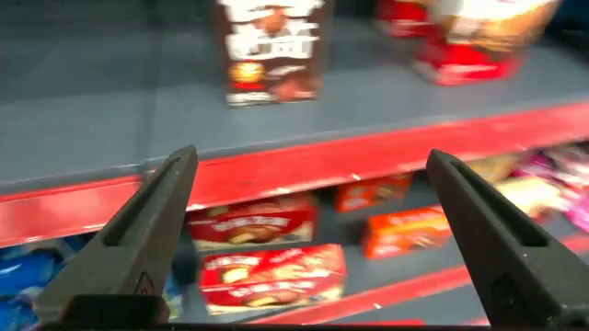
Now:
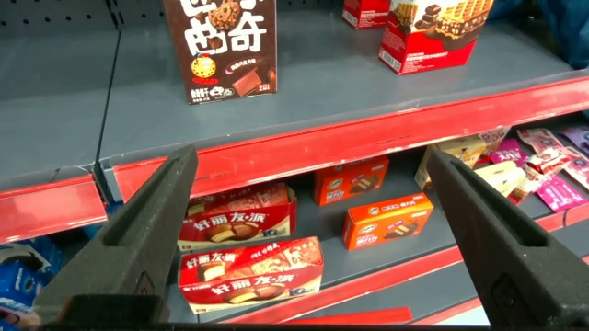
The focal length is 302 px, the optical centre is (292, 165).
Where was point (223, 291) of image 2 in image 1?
[242, 294]
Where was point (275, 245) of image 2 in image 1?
[296, 250]
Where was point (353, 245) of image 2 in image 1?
[373, 254]
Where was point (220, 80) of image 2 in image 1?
[262, 85]
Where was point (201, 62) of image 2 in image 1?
[243, 68]
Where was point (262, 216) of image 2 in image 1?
[282, 220]
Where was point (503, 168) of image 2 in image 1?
[533, 184]
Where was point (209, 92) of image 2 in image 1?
[249, 97]
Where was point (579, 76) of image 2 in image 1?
out of view
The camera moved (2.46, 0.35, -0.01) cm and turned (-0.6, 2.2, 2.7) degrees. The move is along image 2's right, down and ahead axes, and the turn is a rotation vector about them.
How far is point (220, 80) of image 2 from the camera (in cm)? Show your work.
Match in image 1: (262, 85)
Lens distortion: small
Corrected for the turn = (262, 85) rotated by (0.6, -2.2, -2.7) degrees = (246, 83)
Disparity in x = 246 − 220 = 26 px
Pixels from centre = 246 − 292 = -46 px
Depth = (focal length × move right − pixels from centre × move ahead) ÷ disparity = (302 × 2.46 − (-46) × (-0.01)) ÷ 26 = (742.92 − 0.46) ÷ 26 = 742.46 ÷ 26 = 28.6 cm
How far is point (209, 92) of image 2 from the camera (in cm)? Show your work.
Match in image 1: (249, 97)
Lens distortion: small
Corrected for the turn = (249, 97) rotated by (0.6, -2.2, -2.7) degrees = (234, 96)
Disparity in x = 234 − 209 = 25 px
Pixels from centre = 234 − 292 = -58 px
Depth = (focal length × move right − pixels from centre × move ahead) ÷ disparity = (302 × 2.46 − (-58) × (-0.01)) ÷ 25 = (742.92 − 0.58) ÷ 25 = 742.34 ÷ 25 = 29.7 cm
